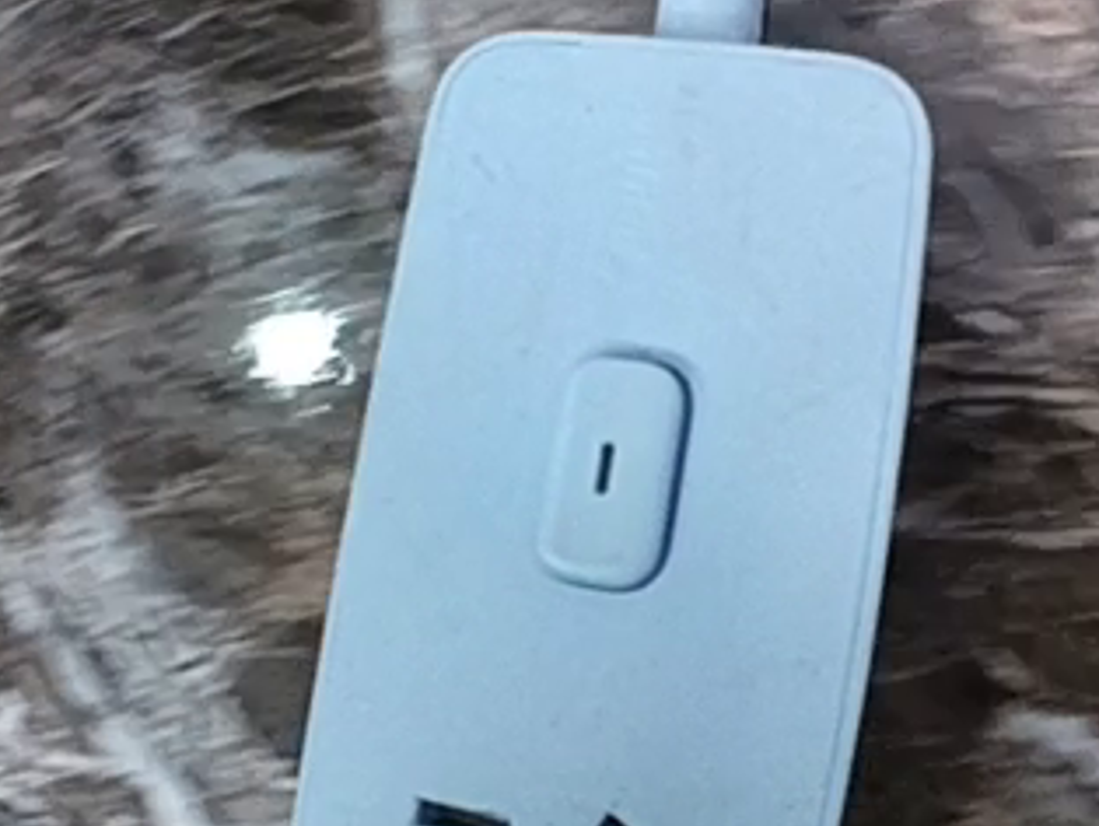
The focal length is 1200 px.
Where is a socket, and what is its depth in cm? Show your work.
Position in the image: (586, 722)
Opposite edges: (331, 623), (858, 716)
Size in the image = sqrt((858 - 331)**2 + (716 - 623)**2) = 535 px
True size ~ 3.9 cm
Depth = focal length * true size / size in the image = 1200 * 3.9 / 535 = 8.7 cm
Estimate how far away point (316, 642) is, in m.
0.126
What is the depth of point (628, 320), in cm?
8.8
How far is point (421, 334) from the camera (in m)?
0.091
